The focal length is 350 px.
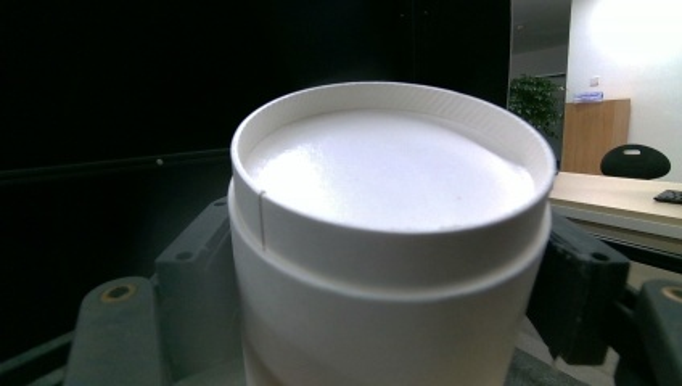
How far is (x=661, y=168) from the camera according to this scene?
7.888 ft

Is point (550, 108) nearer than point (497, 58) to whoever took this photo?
No

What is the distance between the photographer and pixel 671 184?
4.902ft

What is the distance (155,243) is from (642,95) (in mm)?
4652

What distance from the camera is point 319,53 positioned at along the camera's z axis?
1.324 m

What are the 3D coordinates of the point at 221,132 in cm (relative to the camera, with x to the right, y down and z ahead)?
(-41.5, -20.7, 121.6)

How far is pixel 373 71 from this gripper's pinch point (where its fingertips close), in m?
1.441

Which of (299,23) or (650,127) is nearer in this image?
(299,23)

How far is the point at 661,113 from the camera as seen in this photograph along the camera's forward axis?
3499 mm

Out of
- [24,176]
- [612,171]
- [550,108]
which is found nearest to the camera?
[24,176]

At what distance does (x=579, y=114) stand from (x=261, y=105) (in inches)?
161.97

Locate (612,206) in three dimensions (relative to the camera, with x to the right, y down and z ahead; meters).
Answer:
(0.984, 0.052, 1.256)

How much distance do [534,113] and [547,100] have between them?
0.677 feet

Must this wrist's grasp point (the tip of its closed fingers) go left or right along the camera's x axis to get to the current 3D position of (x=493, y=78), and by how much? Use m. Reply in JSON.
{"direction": "right", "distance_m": 0.528}

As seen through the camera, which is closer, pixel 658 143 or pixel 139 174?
pixel 139 174

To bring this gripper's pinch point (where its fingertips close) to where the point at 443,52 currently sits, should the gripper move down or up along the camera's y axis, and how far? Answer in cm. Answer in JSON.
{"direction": "up", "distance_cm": 53.9}

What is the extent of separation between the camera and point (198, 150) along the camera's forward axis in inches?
46.74

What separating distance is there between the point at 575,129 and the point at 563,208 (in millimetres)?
3382

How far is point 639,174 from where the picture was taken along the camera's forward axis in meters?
2.460

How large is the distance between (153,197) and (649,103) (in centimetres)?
459.9

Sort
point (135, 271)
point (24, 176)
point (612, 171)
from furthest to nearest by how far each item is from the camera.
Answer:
point (612, 171) → point (135, 271) → point (24, 176)

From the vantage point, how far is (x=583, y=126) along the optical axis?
396.8cm

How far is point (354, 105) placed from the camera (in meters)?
0.110

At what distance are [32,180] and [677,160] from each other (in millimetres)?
4626

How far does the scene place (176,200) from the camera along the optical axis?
1169 millimetres

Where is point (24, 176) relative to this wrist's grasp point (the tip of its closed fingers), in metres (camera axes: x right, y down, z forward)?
(-0.895, -0.052, 0.863)

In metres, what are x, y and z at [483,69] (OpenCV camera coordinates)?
(0.510, -0.437, 1.242)
